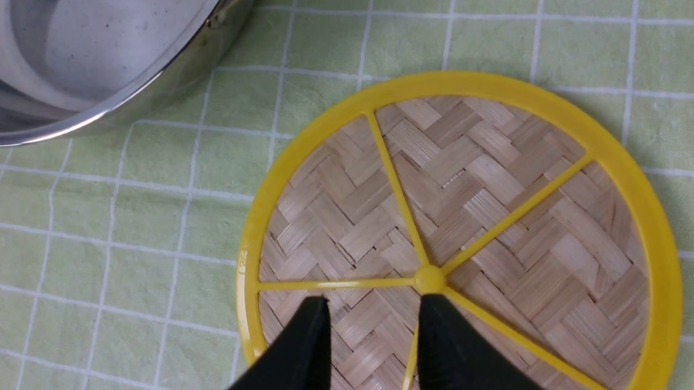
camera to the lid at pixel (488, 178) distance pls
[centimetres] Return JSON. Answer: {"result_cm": 26.0}
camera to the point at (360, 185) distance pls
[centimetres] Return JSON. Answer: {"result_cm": 27.8}
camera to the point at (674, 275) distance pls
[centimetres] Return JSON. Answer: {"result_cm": 23.8}
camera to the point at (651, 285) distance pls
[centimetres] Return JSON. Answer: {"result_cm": 23.9}
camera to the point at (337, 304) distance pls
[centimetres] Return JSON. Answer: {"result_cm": 26.5}
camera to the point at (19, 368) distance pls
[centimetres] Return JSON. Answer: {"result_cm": 35.0}
